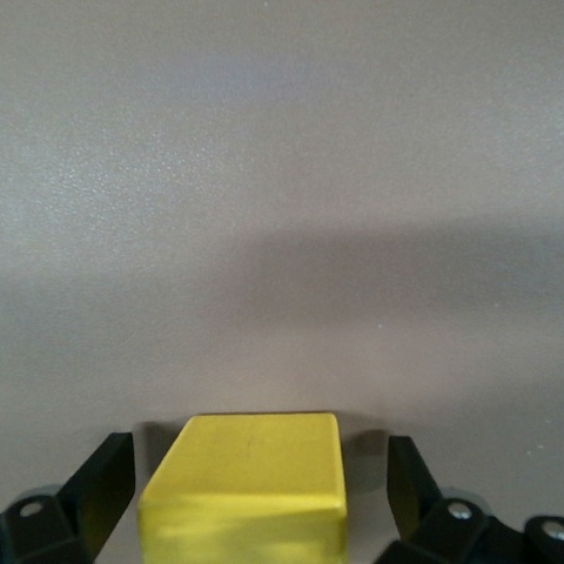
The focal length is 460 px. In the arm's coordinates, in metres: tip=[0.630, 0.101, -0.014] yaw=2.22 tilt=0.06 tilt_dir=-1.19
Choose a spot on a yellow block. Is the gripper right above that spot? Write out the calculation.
Yellow block: pixel (250, 487)
Spot straight below the gripper: (265, 449)
Error right in the image ≈ 0.002 m
Error up in the image ≈ 0.016 m (measured parallel to the ground, though from here the point appears below the landing spot)
Image right, in the arm's axes = (cos(yaw), sin(yaw)) = (cos(2.22), sin(2.22)) = (-0.605, 0.797)
Image up, in the arm's axes = (-sin(yaw), cos(yaw)) = (-0.797, -0.605)
Move = error right × image right + error up × image up = 0.002 × (-0.605, 0.797) + 0.016 × (-0.797, -0.605) = (-0.014, -0.008) m
New position = tip + move = (0.630, 0.101) + (-0.014, -0.008) = (0.616, 0.093) m
Length of the move = √((-0.014)² + (-0.008)²) = 0.016 m
Lined up (within 0.02 m)? 0.016 < 0.02, so yes
